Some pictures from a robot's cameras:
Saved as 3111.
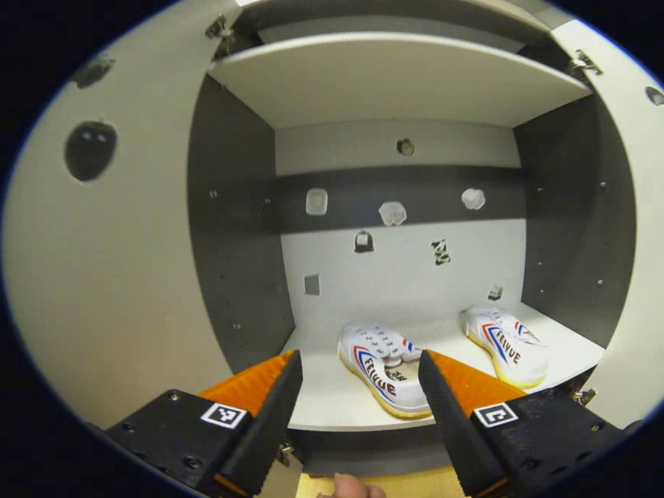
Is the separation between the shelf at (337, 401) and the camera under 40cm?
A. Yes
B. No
A
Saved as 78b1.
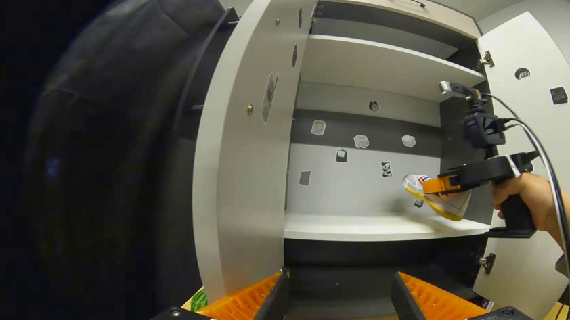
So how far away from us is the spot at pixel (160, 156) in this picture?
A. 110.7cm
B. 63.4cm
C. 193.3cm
B
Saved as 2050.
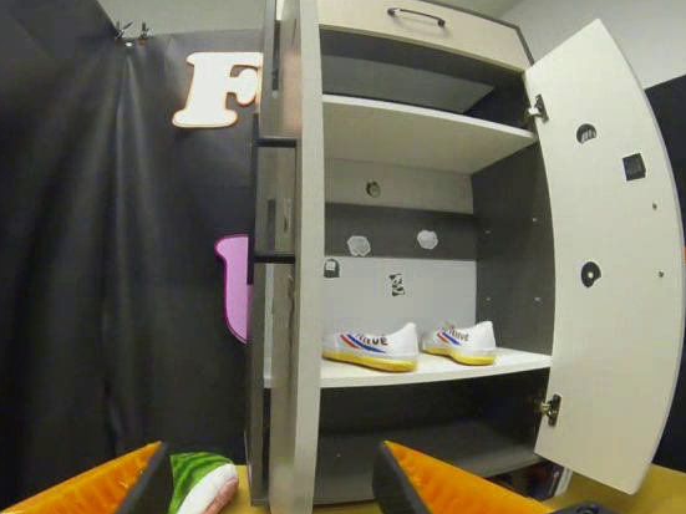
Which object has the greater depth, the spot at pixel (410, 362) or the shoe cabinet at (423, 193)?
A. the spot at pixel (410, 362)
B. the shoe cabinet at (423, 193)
B
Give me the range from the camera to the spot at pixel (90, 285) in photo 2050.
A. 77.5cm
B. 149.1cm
A
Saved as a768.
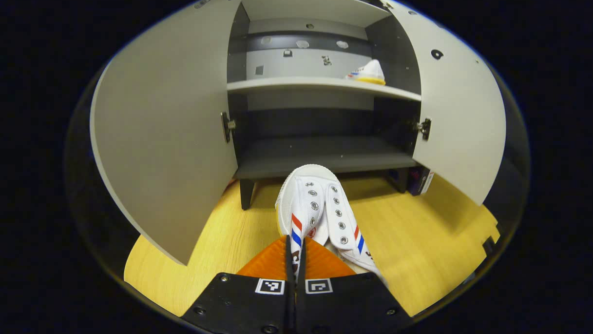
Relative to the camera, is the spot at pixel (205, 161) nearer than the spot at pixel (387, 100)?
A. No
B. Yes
B
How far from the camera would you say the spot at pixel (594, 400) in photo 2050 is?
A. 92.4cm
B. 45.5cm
B
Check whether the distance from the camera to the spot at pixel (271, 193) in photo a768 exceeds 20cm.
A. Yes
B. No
A
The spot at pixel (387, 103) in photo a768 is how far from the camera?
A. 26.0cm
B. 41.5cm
B
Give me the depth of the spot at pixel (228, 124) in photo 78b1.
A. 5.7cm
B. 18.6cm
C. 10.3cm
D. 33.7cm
C
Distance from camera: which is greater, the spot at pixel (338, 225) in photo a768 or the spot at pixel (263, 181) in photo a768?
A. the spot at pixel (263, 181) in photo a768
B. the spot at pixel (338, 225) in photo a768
A
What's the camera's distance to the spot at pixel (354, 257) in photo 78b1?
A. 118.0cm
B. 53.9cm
B
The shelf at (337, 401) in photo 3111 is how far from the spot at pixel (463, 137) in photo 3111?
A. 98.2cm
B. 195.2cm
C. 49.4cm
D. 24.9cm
C
